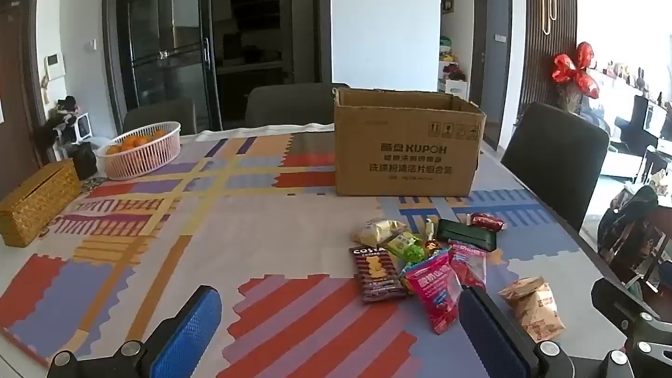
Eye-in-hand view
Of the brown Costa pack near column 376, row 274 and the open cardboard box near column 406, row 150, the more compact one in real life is the brown Costa pack.
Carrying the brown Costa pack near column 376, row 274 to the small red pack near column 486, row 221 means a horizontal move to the right in the frame.
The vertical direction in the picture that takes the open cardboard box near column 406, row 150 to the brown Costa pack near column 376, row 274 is down.
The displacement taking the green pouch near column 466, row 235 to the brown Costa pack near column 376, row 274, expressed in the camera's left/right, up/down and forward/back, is 13.0 centimetres left, 3.5 centimetres down and 5.4 centimetres back.
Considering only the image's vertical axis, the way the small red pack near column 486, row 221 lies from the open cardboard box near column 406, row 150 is down.
